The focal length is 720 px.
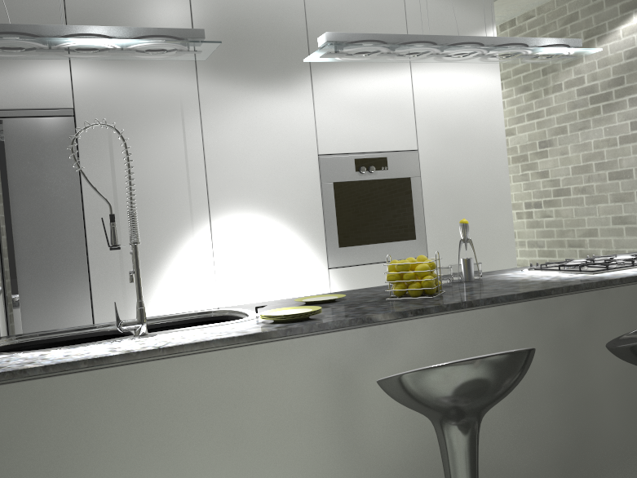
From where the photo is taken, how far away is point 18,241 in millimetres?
3772

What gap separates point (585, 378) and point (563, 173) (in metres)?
3.58

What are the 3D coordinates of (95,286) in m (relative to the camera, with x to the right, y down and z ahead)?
(-1.19, 0.25, 3.95)

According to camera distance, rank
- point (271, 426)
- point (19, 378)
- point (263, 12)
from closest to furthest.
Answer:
point (19, 378) < point (271, 426) < point (263, 12)

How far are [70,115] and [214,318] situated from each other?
1566mm

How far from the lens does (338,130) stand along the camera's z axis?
176 inches

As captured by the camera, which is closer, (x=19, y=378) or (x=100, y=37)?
(x=19, y=378)

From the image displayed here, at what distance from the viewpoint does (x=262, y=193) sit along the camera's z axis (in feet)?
14.1

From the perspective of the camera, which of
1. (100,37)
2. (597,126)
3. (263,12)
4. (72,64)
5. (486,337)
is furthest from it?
(597,126)

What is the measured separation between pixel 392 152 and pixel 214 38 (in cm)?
130

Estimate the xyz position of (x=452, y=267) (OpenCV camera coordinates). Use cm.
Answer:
(63, 13, 341)

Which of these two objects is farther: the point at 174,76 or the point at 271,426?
the point at 174,76

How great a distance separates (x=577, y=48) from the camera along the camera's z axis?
11.4ft

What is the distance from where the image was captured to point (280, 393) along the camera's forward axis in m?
2.32

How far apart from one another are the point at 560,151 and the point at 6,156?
4.29 meters

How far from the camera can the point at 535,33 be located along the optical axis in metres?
6.17

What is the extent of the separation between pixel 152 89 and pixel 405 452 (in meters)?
2.54

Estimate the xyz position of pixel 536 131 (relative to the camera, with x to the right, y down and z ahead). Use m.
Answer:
(1.92, -0.95, 6.29)

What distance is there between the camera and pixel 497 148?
4.90 m

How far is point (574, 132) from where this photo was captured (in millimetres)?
5840

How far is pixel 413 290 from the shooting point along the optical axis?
2.80 metres

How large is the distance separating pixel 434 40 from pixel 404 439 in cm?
181

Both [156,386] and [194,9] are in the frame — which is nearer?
[156,386]
